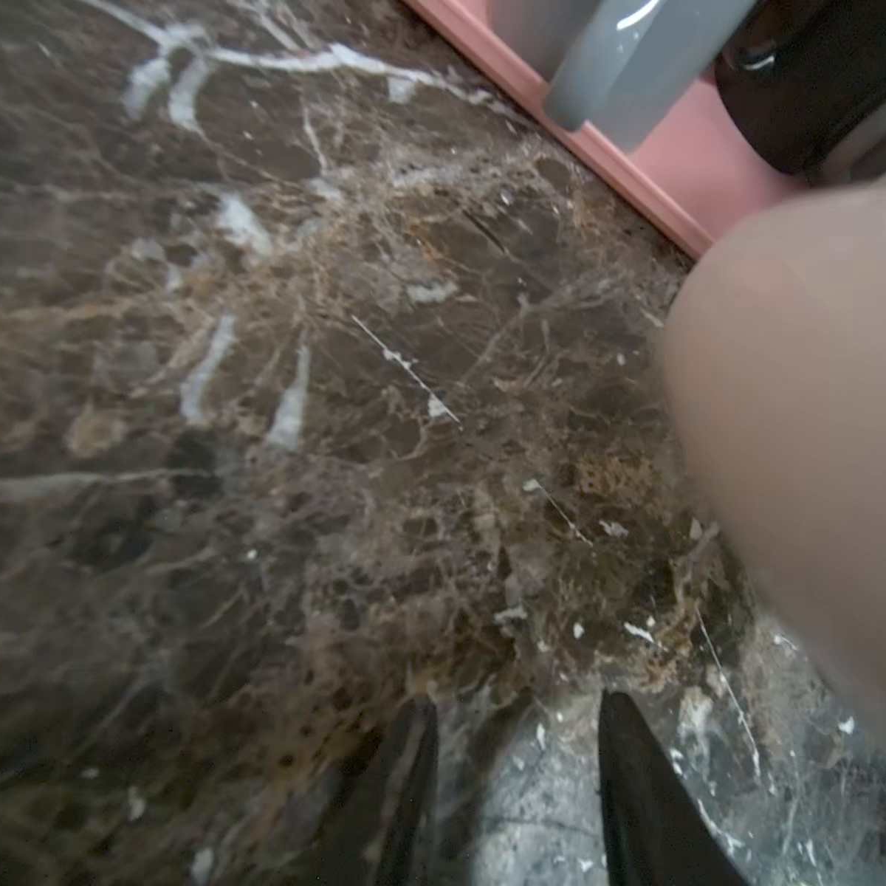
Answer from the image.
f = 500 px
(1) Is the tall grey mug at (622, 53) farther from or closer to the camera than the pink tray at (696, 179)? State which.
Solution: closer
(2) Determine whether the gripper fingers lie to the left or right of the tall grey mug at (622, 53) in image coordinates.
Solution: left
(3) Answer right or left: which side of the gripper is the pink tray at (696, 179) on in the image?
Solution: right
